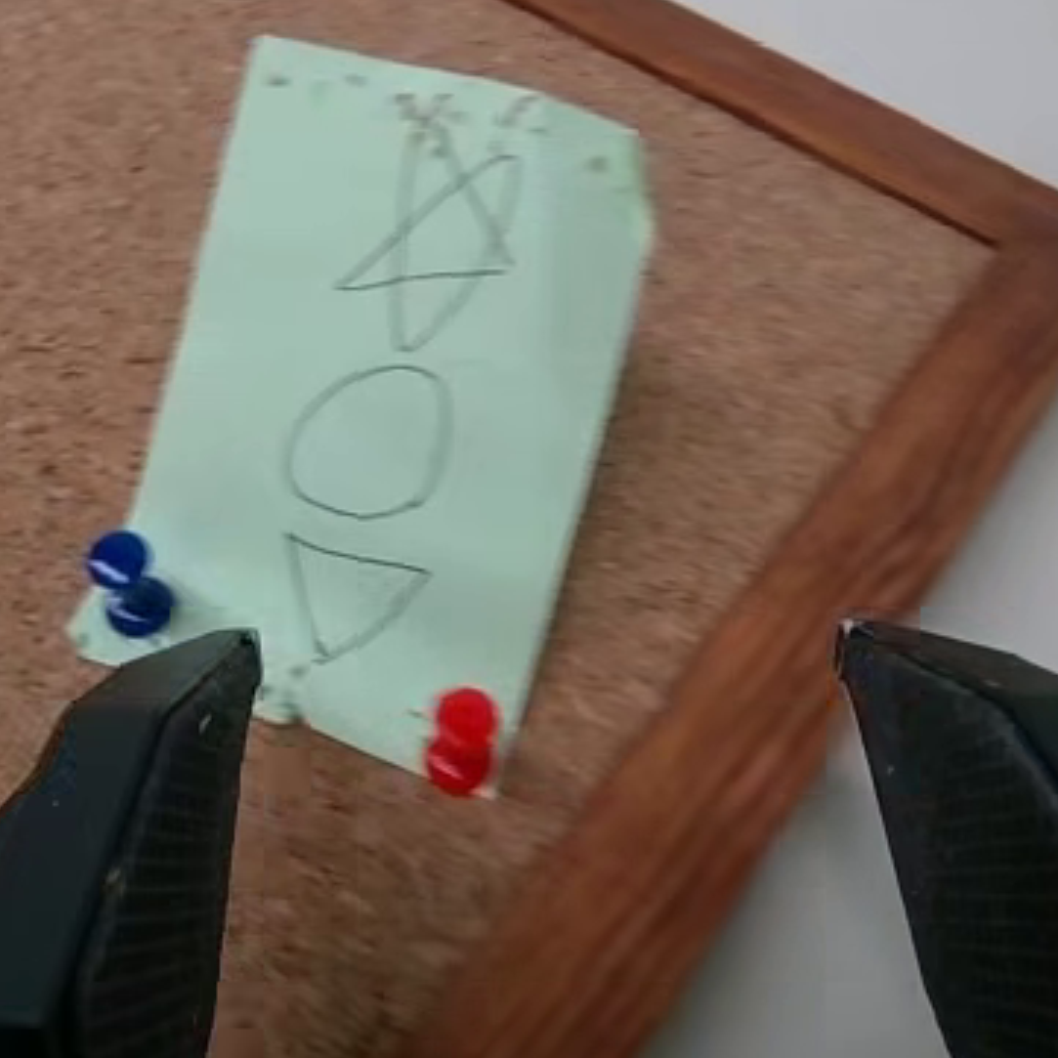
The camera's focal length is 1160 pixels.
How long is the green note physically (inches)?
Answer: 2.9 inches or so.
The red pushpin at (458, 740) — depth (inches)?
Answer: 4.4 inches.
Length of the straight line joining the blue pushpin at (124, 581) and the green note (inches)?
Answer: They're about 1.3 inches apart.
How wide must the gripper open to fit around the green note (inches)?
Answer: 2.0 inches or so.
